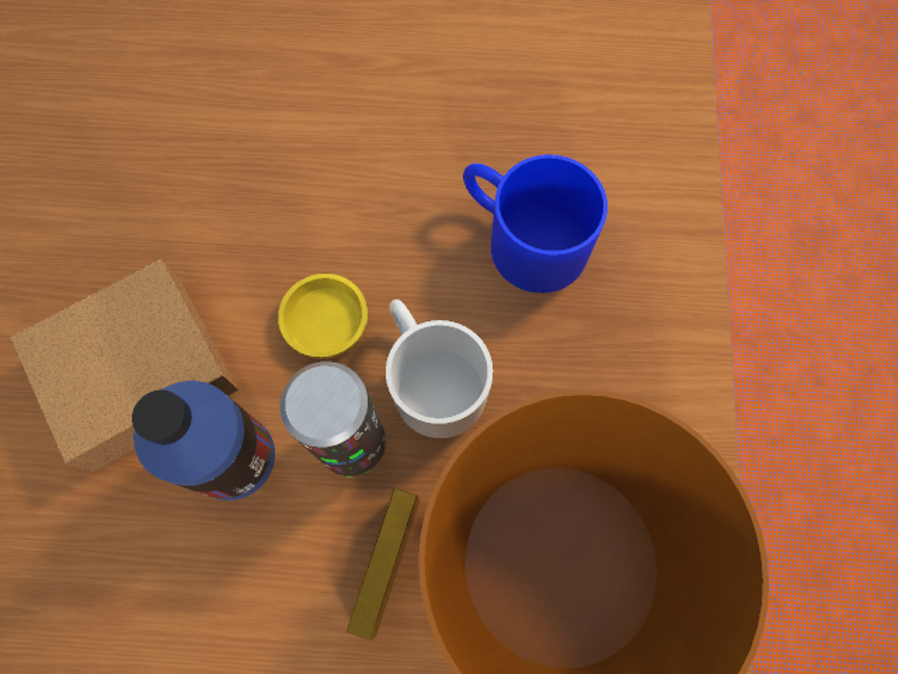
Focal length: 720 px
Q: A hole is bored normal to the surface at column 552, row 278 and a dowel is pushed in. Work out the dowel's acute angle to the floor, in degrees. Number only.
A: 1
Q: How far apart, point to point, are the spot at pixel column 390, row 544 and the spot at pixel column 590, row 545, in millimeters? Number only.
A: 148
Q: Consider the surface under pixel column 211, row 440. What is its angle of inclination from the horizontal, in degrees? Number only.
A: 56
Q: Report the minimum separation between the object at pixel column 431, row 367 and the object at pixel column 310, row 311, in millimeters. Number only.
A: 23
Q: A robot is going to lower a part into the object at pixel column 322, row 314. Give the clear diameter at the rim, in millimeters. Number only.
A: 63
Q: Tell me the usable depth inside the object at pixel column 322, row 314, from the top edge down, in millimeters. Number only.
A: 13
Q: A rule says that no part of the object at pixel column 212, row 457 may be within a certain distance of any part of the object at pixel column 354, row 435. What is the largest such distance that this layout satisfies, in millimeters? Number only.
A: 33
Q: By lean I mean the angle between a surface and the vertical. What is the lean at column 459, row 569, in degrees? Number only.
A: 22
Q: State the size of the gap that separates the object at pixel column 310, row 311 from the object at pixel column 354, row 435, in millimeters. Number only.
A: 41
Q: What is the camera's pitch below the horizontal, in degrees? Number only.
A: 71
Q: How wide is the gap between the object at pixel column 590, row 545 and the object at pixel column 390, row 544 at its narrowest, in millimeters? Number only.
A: 26
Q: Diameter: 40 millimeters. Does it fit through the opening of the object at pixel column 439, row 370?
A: yes
